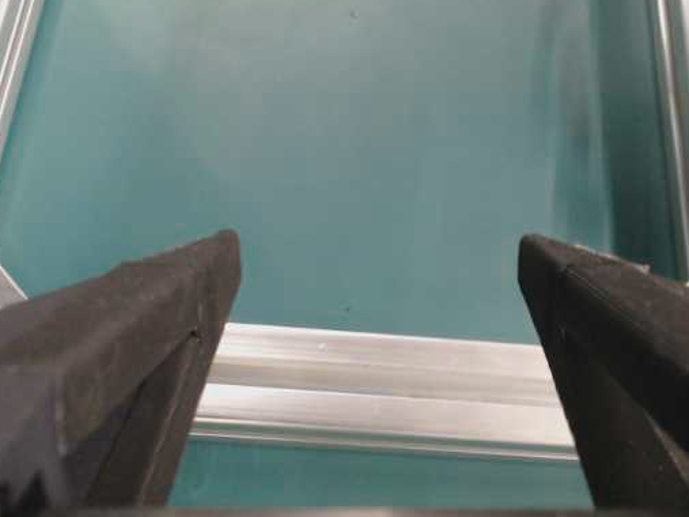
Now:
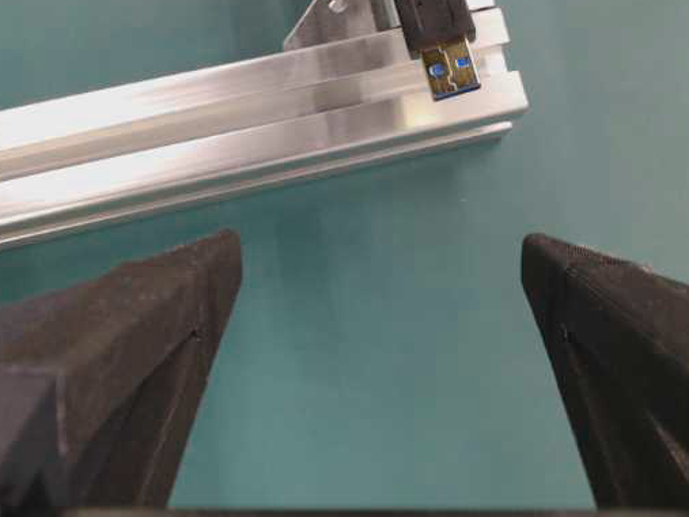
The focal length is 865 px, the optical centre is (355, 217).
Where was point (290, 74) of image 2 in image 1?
hidden
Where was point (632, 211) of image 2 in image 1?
out of view
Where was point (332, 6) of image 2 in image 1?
hidden
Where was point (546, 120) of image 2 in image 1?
out of view
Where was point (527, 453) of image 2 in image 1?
out of view
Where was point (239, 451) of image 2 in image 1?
out of view
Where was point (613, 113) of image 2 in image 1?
out of view
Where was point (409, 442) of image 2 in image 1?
out of view
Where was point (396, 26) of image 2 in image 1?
out of view
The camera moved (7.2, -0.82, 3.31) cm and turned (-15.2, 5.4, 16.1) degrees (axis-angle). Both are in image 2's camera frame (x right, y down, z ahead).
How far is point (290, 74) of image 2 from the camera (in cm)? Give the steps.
In image 1: hidden, so can't triangulate
Depth: about 23.4 cm
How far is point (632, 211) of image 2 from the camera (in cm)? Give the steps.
In image 1: out of view, so can't triangulate
Depth: about 26.1 cm
